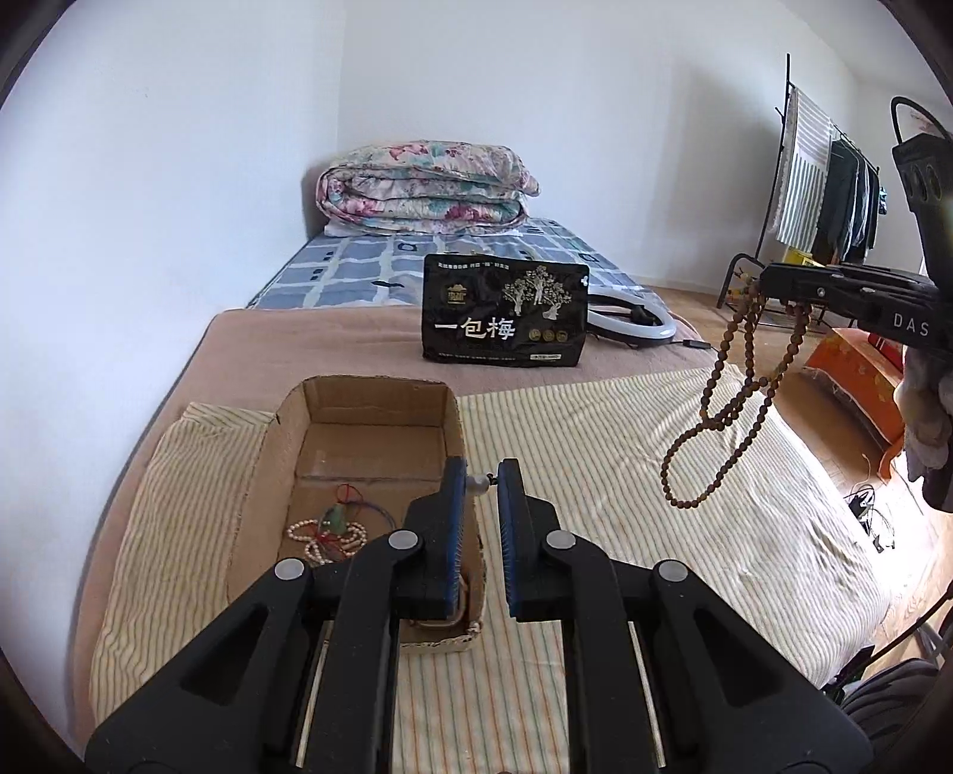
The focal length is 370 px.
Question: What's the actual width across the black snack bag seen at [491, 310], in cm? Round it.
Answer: Roughly 15 cm.

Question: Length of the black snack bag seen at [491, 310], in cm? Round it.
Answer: It measures roughly 23 cm.

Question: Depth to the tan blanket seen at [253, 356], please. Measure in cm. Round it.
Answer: Estimated at 48 cm.

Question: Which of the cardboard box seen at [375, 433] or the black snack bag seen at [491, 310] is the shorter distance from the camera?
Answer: The cardboard box is closer to the camera.

